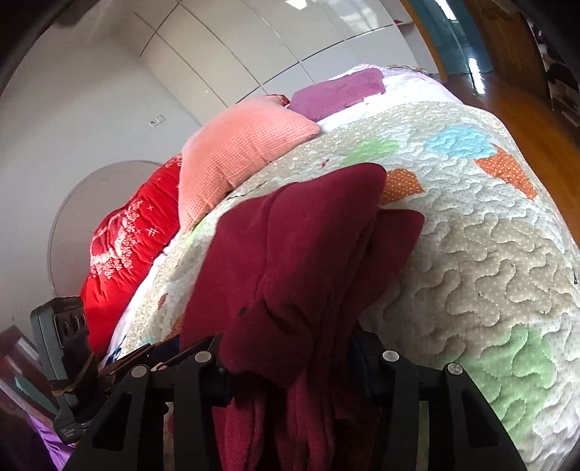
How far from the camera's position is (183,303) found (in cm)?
34.7

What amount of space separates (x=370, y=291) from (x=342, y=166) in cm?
22.7

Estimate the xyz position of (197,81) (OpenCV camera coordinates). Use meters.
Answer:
(-0.910, -1.698, 1.519)

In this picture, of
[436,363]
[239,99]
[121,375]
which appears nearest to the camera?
[436,363]

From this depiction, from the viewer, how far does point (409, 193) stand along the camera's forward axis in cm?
19.2

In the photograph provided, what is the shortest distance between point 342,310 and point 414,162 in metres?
0.204

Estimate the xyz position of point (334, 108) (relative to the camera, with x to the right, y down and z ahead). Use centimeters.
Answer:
(11.5, -39.8, 49.4)

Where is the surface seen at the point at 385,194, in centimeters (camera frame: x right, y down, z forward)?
(9.6, -6.5, 21.0)

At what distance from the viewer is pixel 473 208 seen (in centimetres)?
13.9

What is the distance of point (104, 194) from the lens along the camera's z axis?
1.169 meters

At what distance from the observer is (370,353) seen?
8.1 centimetres

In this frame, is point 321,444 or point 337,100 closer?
point 321,444

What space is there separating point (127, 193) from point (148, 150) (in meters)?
0.460

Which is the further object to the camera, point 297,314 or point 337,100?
point 337,100

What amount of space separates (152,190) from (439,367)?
83.1cm

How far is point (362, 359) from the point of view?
7.9 cm

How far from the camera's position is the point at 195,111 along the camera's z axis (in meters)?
1.817

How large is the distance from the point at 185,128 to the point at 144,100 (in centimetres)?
57.1

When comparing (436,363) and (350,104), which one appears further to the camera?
(350,104)

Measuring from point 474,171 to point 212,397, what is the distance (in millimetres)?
266

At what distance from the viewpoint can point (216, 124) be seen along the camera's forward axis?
0.482m

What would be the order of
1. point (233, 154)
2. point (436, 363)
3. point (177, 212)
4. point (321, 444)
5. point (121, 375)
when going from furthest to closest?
point (177, 212), point (233, 154), point (121, 375), point (436, 363), point (321, 444)

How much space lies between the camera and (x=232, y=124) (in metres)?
0.440
